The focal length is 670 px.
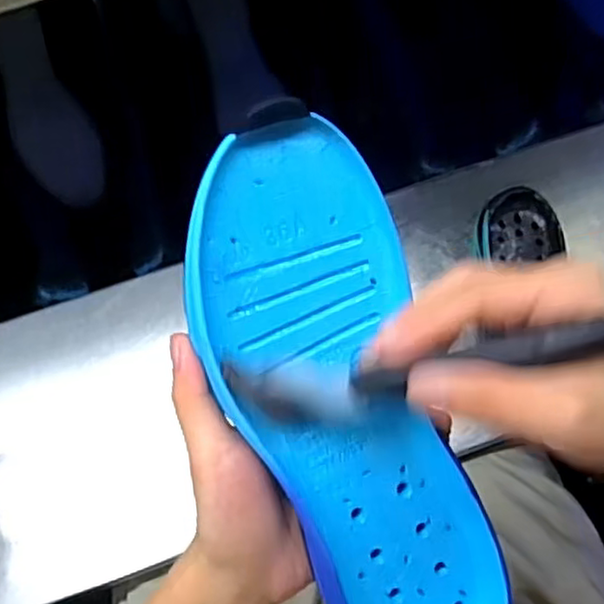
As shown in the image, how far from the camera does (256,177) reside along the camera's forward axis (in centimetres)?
26.8

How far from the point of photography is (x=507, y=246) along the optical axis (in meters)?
0.564

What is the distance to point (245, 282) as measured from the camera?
10.86 inches

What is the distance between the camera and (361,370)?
9.80 inches

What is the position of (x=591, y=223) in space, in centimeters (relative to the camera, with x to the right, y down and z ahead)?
(25.9, -7.0, 58.9)

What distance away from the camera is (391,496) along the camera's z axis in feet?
0.957

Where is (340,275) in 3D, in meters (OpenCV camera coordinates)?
(0.017, -0.011, 0.287)

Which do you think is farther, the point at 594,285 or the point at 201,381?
the point at 201,381

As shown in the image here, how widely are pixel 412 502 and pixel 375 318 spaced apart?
3.31 inches

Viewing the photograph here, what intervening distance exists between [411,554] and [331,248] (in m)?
0.140

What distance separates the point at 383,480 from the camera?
29.0 centimetres

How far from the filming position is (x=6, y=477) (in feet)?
1.834

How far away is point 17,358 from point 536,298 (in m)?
0.479

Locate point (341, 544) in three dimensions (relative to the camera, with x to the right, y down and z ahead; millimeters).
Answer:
(17, 104, 284)

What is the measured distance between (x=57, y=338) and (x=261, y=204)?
376 millimetres

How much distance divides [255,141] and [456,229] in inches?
14.34

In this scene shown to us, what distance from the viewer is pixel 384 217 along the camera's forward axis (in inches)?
11.10

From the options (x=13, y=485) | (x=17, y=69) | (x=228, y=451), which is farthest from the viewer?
(x=17, y=69)

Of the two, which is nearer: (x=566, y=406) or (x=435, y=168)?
(x=566, y=406)

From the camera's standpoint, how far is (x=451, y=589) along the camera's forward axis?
11.70 inches

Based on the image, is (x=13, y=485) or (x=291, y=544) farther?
(x=13, y=485)

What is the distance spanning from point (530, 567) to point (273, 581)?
268 millimetres

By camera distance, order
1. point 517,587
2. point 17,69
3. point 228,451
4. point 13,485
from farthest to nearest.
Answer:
point 17,69
point 13,485
point 517,587
point 228,451
